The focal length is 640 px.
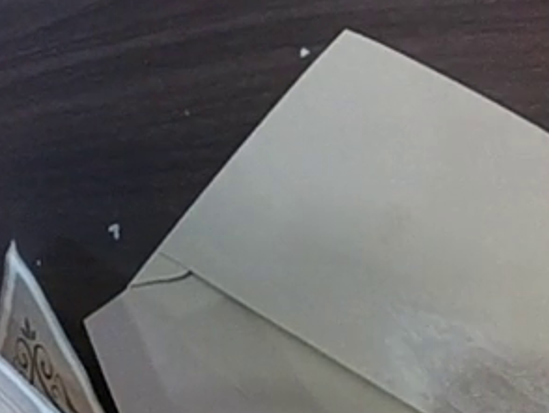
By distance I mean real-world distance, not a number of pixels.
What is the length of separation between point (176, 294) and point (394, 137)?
3.13 inches

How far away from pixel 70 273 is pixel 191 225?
4.7 cm

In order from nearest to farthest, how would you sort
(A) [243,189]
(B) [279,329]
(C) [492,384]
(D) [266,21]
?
(C) [492,384] → (B) [279,329] → (A) [243,189] → (D) [266,21]

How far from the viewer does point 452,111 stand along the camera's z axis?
0.594ft

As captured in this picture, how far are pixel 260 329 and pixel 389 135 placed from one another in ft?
0.222

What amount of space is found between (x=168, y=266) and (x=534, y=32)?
0.136m

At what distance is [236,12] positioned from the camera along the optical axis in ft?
0.743

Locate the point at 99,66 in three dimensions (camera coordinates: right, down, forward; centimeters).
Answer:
(-6.8, -5.5, 23.9)

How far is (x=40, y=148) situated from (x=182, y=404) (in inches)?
4.62

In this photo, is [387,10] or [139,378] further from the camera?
[387,10]

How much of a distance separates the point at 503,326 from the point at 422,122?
0.064 meters

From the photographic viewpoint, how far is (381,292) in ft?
0.546

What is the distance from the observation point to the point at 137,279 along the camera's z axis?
0.193 m

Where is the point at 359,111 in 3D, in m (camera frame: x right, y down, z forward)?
(0.026, -0.029, 0.191)

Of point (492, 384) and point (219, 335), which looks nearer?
point (492, 384)

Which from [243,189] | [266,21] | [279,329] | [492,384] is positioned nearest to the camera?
[492,384]

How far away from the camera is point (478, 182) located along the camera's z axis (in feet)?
0.559

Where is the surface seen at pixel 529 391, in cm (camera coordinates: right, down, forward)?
(6.4, 4.5, 14.5)

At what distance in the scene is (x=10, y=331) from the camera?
7.99 inches

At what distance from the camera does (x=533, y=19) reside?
0.187 m

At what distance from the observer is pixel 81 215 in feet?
0.696

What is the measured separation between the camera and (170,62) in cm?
22.6

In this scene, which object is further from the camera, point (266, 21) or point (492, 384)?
point (266, 21)
